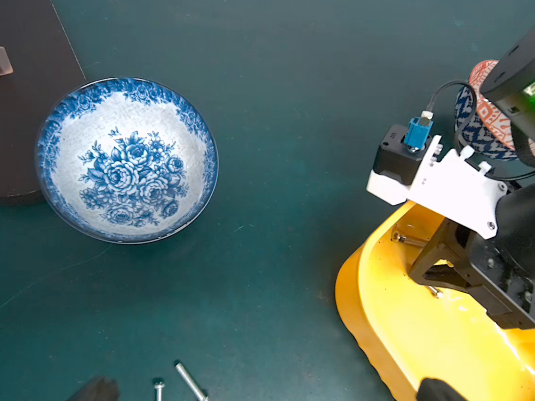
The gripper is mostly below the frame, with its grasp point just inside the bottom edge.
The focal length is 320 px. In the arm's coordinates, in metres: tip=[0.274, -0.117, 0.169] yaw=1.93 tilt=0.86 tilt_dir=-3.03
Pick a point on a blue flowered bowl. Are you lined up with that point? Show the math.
Blue flowered bowl: at (126, 161)
Going straight down, the gripper lands at: (211, 367)
Gap right in the image ≈ -0.078 m
Gap up in the image ≈ 0.146 m
Image right, in the arm's axes = (cos(yaw), sin(yaw)) = (cos(1.93), sin(1.93)) = (-0.352, 0.936)
Image up, in the arm's axes = (-sin(yaw), cos(yaw)) = (-0.936, -0.352)
Move = gap right × image right + gap up × image up = -0.078 × (-0.352, 0.936) + 0.146 × (-0.936, -0.352) = (-0.109, -0.124) m
New position = tip + move = (0.274, -0.117) + (-0.109, -0.124) = (0.165, -0.241) m
Length of the move = √((-0.109)² + (-0.124)²) = 0.165 m
Lined up (within 0.02 m)? 0.165 ≥ 0.02, so no
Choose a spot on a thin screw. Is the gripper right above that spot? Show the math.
Thin screw: at (179, 367)
Going straight down, the gripper lands at: (211, 367)
Gap right in the image ≈ -0.023 m
Gap up in the image ≈ 0.000 m
Image right, in the arm's axes = (cos(yaw), sin(yaw)) = (cos(1.93), sin(1.93)) = (-0.352, 0.936)
Image up, in the arm's axes = (-sin(yaw), cos(yaw)) = (-0.936, -0.352)
Move = gap right × image right + gap up × image up = -0.023 × (-0.352, 0.936) + 0.000 × (-0.936, -0.352) = (0.008, -0.022) m
New position = tip + move = (0.274, -0.117) + (0.008, -0.022) = (0.282, -0.139) m
Length of the move = √(0.008² + (-0.022)²) = 0.023 m
Lined up (within 0.02 m)? 0.023 ≥ 0.02, so no
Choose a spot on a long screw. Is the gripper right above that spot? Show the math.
Long screw: at (157, 385)
Going straight down, the gripper lands at: (211, 367)
Gap right in the image ≈ -0.038 m
Gap up in the image ≈ -0.010 m
Image right, in the arm's axes = (cos(yaw), sin(yaw)) = (cos(1.93), sin(1.93)) = (-0.352, 0.936)
Image up, in the arm's axes = (-sin(yaw), cos(yaw)) = (-0.936, -0.352)
Move = gap right × image right + gap up × image up = -0.038 × (-0.352, 0.936) + (-0.010) × (-0.936, -0.352) = (0.023, -0.032) m
New position = tip + move = (0.274, -0.117) + (0.023, -0.032) = (0.297, -0.149) m
Length of the move = √(0.023² + (-0.032)²) = 0.039 m
Lined up (within 0.02 m)? 0.039 ≥ 0.02, so no
